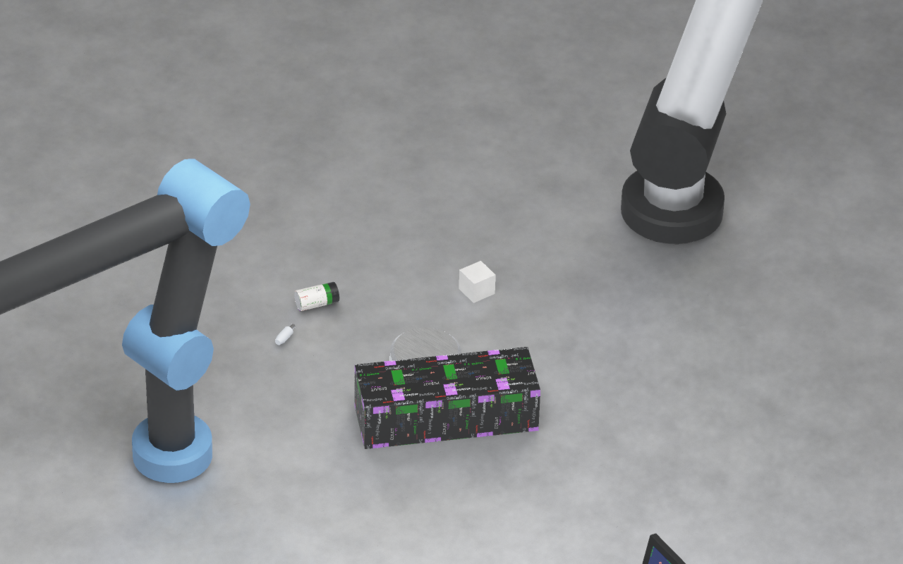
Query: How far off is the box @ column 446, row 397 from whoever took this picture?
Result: 12.8 ft.
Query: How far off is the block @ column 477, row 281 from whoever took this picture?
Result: 13.5 ft.
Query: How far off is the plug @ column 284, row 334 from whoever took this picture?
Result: 13.3 ft.
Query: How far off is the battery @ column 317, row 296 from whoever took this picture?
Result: 13.4 ft.
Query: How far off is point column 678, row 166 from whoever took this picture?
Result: 13.6 ft.
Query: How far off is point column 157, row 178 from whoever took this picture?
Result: 14.1 ft.
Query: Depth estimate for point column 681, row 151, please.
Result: 13.5 ft.
